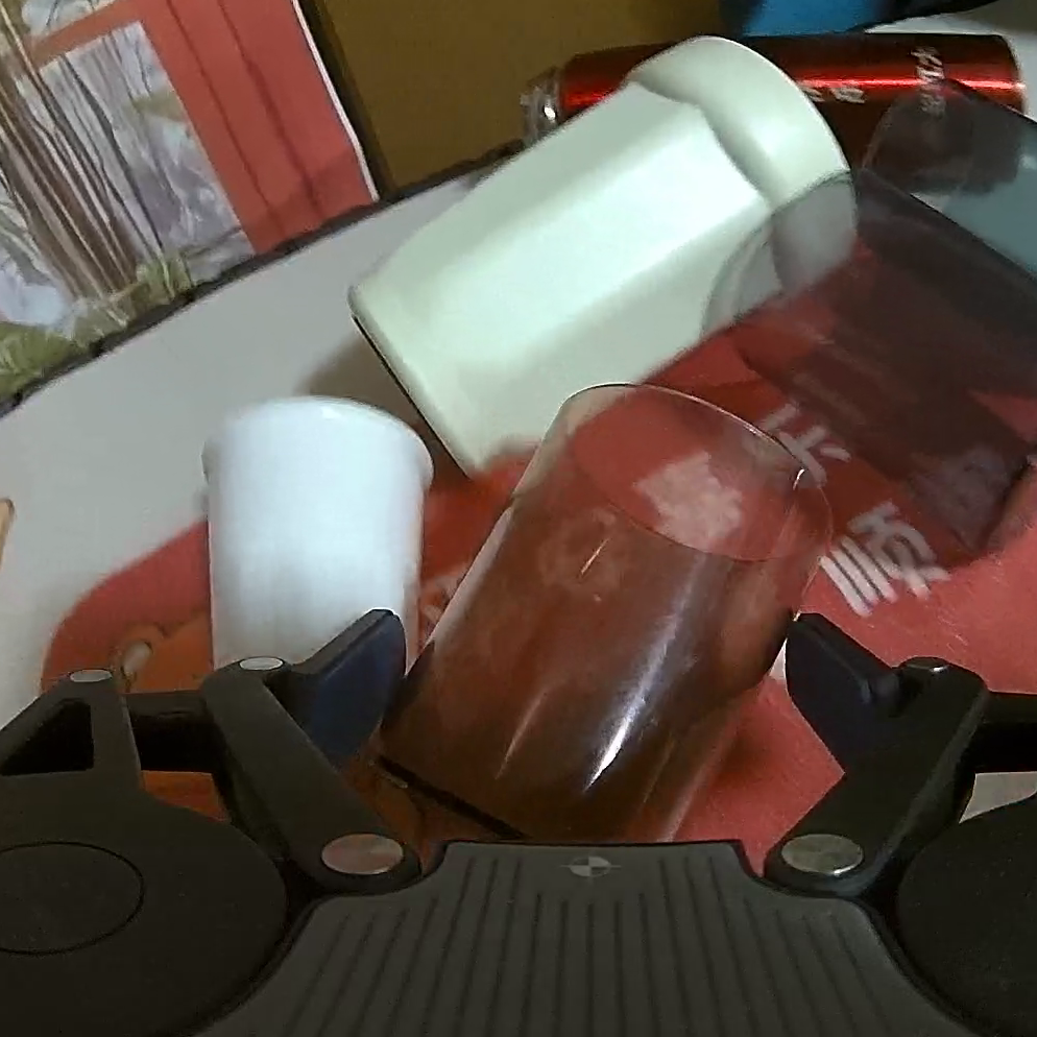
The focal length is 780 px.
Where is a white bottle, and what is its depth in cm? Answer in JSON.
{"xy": [599, 249], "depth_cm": 18.9}
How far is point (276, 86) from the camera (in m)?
0.465
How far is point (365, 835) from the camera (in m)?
0.063
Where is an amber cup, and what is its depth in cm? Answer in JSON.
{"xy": [620, 604], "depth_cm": 12.2}
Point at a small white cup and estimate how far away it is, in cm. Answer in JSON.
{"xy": [312, 521], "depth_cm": 16.9}
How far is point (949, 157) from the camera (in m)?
0.200
